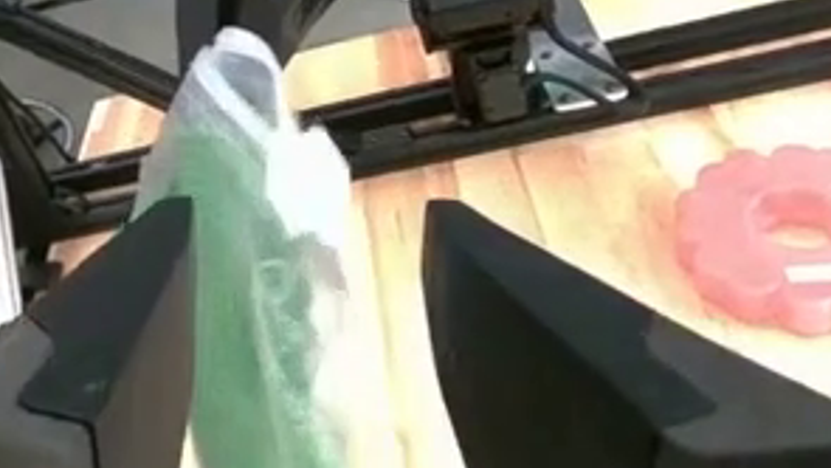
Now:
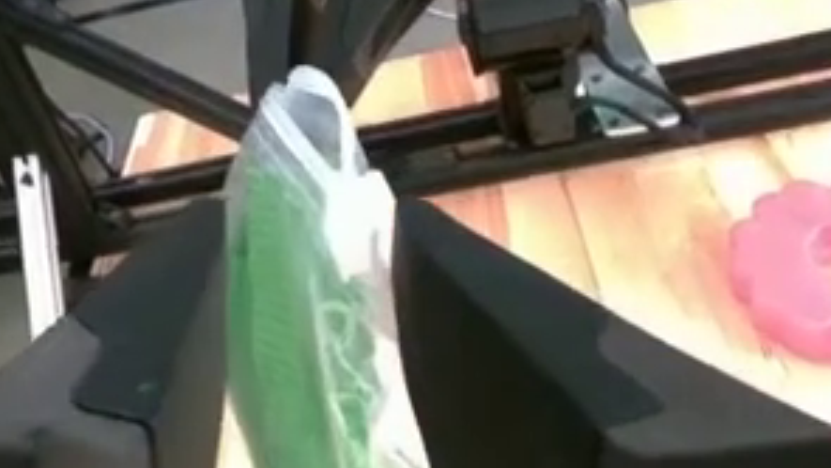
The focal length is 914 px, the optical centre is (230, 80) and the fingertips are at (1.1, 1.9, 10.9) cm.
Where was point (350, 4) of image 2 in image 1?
out of view
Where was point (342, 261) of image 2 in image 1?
[286, 220]
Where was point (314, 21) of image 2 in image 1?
out of view
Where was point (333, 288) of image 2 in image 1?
[275, 247]
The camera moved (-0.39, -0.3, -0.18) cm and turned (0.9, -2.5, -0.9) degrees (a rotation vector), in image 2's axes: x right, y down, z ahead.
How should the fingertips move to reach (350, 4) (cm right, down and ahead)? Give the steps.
In image 1: out of view, so can't triangulate
Depth ≈ 22.0 cm
Right of the camera = (x - centre x) · depth / focal length = (350 - 230) · 22.0 / 914 = 2.9 cm
Down from the camera = (y - centre y) · depth / focal length = (4 - 80) · 22.0 / 914 = -1.8 cm
Offset = (right, down, depth) - fingertips = (2.9, -1.8, 22.0) - (1.1, 1.9, 10.9) = (1.8, -3.7, 11.1) cm
Between the fingers? no
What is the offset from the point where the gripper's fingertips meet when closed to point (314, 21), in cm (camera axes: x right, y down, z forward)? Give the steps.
In image 1: out of view, so can't triangulate
Depth ≈ 22.5 cm
Right of the camera = (x - centre x) · depth / focal length = (314 - 230) · 22.5 / 914 = 2.1 cm
Down from the camera = (y - centre y) · depth / focal length = (21 - 80) · 22.5 / 914 = -1.5 cm
Offset = (right, down, depth) - fingertips = (2.1, -1.5, 22.5) - (1.1, 1.9, 10.9) = (1.0, -3.4, 11.6) cm
Between the fingers? no
